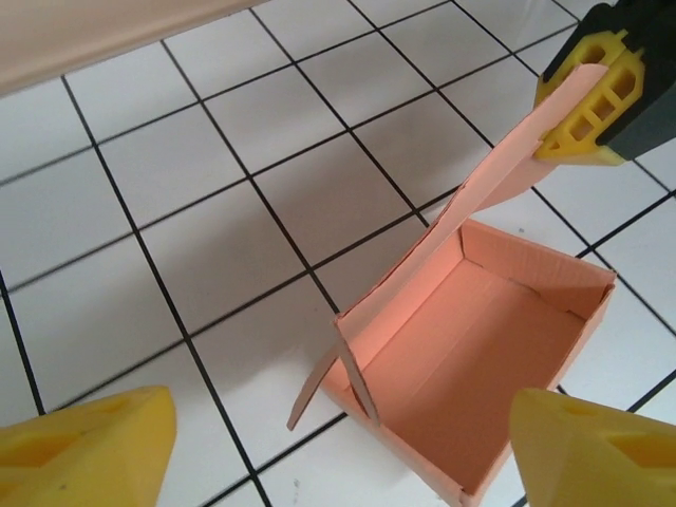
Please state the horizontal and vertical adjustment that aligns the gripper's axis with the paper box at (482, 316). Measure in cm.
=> Move 10.2 cm to the right and 9.9 cm down.
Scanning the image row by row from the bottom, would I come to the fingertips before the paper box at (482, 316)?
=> Yes.
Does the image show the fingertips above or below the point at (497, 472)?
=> The fingertips appear above the point at (497, 472) in the image.
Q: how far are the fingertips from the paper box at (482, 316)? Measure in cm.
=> I'd put it at 23.0 cm.
